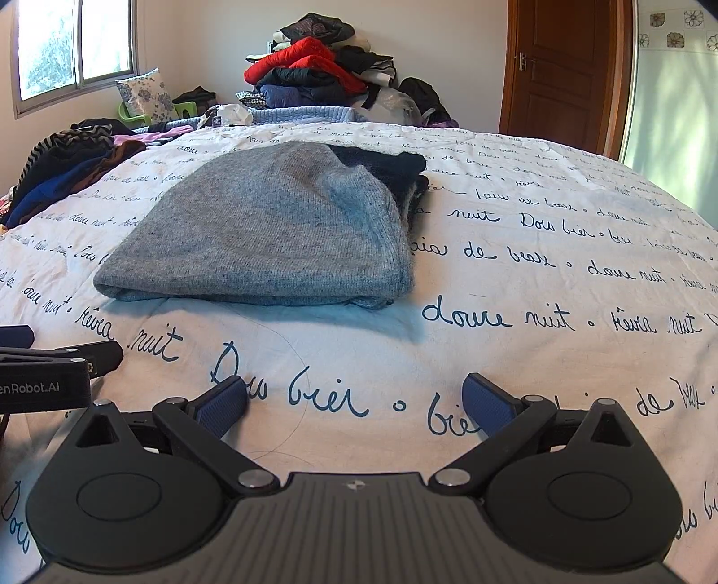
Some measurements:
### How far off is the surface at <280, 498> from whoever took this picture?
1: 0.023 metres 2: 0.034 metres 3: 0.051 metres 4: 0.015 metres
3

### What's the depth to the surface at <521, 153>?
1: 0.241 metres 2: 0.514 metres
2

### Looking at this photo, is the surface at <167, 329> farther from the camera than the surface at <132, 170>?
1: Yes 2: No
2

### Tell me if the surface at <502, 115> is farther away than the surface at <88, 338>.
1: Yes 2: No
1

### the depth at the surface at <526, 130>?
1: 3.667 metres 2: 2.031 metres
2

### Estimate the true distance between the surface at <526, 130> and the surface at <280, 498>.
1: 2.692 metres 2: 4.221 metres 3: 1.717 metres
1

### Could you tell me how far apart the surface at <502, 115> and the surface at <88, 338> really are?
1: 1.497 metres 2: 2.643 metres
2

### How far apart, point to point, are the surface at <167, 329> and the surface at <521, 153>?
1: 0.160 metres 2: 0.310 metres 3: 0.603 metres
3

